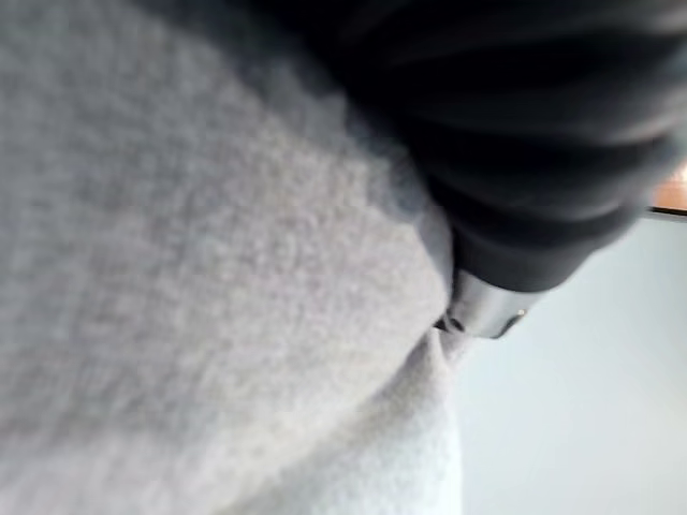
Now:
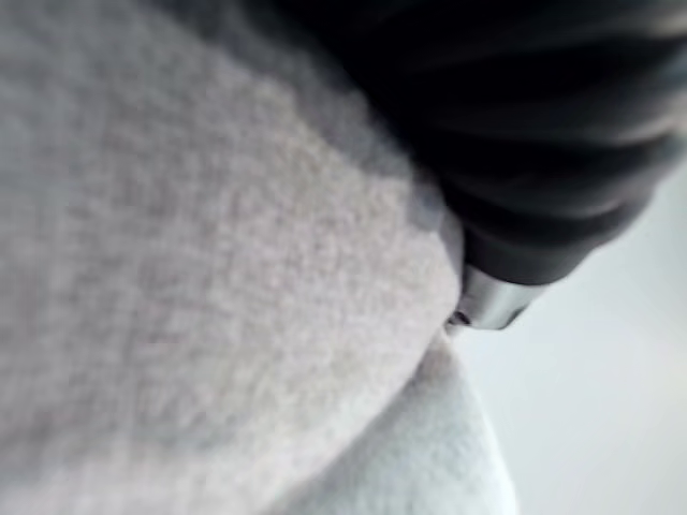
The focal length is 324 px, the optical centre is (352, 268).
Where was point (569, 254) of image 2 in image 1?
on the gripper
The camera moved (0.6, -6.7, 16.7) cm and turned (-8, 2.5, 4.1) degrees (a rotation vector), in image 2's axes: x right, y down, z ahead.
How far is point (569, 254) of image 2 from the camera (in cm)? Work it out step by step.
Match in image 1: it moves with the camera, so can't triangulate
Depth by eye: about 6.7 cm
